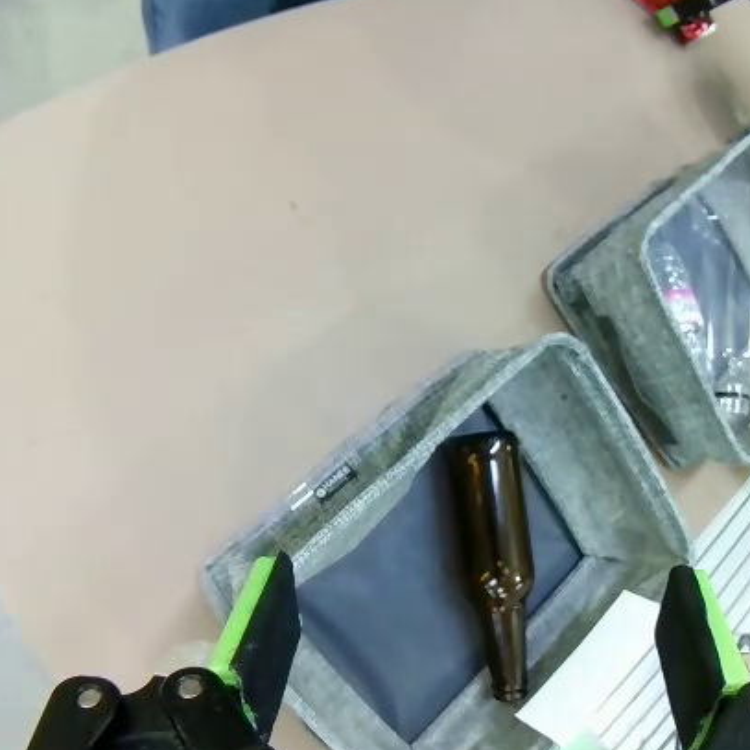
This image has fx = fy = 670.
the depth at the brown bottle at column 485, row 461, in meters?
0.463m, roughly.
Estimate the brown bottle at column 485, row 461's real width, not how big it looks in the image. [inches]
Approximately 1.9in.
